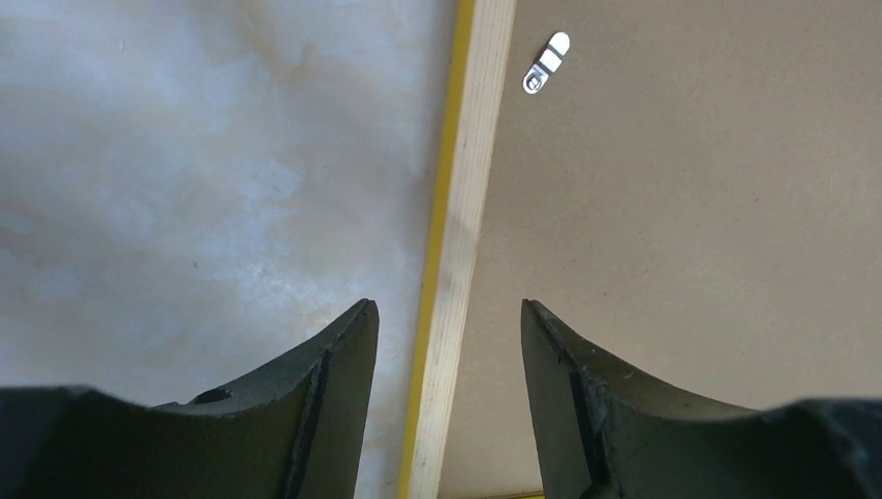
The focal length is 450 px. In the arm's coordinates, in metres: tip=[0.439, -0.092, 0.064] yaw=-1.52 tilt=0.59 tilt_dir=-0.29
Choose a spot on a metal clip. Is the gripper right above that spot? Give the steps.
Metal clip: pixel (549, 61)
Going straight down, the gripper lands at: (429, 269)
Gap right in the picture ≈ 0.048 m
Gap up in the picture ≈ 0.081 m
Picture right, in the arm's axes = (cos(yaw), sin(yaw)) = (cos(-1.52), sin(-1.52)) = (0.051, -0.999)
Picture up, in the arm's axes = (-sin(yaw), cos(yaw)) = (0.999, 0.051)
Move = gap right * picture right + gap up * picture up = 0.048 * (0.051, -0.999) + 0.081 * (0.999, 0.051) = (0.083, -0.044) m
New position = tip + move = (0.439, -0.092) + (0.083, -0.044) = (0.522, -0.136) m
Length of the move = sqrt(0.083^2 + (-0.044)^2) = 0.094 m
Lined up (within 0.02 m)? 0.094 >= 0.02, so no
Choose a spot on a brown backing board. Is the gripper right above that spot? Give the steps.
Brown backing board: pixel (684, 203)
Going straight down, the gripper lands at: (429, 269)
Gap right in the picture ≈ 0.122 m
Gap up in the picture ≈ 0.021 m
Picture right, in the arm's axes = (cos(yaw), sin(yaw)) = (cos(-1.52), sin(-1.52)) = (0.051, -0.999)
Picture up, in the arm's axes = (-sin(yaw), cos(yaw)) = (0.999, 0.051)
Move = gap right * picture right + gap up * picture up = 0.122 * (0.051, -0.999) + 0.021 * (0.999, 0.051) = (0.027, -0.121) m
New position = tip + move = (0.439, -0.092) + (0.027, -0.121) = (0.466, -0.213) m
Length of the move = sqrt(0.027^2 + (-0.121)^2) = 0.124 m
Lined up (within 0.02 m)? 0.124 >= 0.02, so no
